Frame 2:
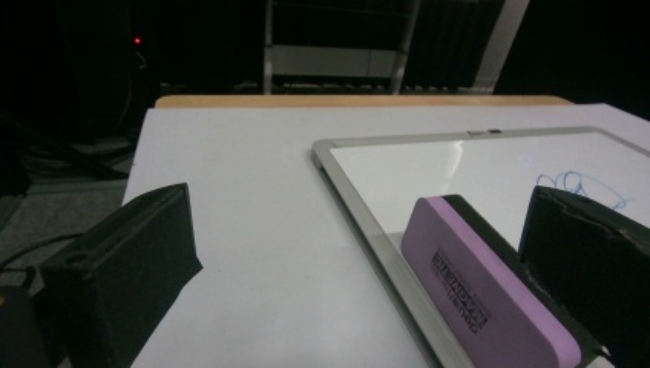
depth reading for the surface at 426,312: 19.4 cm
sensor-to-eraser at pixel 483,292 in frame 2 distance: 16.3 cm
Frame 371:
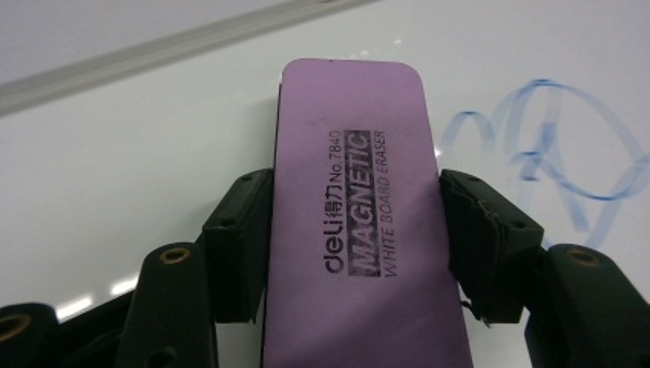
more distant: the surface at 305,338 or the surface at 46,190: The surface at 46,190
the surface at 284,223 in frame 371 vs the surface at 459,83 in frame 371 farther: The surface at 459,83 in frame 371
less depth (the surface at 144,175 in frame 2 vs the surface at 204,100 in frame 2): The surface at 144,175 in frame 2
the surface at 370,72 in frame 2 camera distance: 187.4 cm
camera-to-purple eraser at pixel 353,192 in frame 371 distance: 9.0 cm
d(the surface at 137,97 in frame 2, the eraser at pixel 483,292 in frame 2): 144.1 cm
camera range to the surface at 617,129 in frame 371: 15.0 cm
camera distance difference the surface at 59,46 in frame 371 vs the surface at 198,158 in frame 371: 3.3 cm
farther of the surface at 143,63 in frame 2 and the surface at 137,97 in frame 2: The surface at 143,63 in frame 2
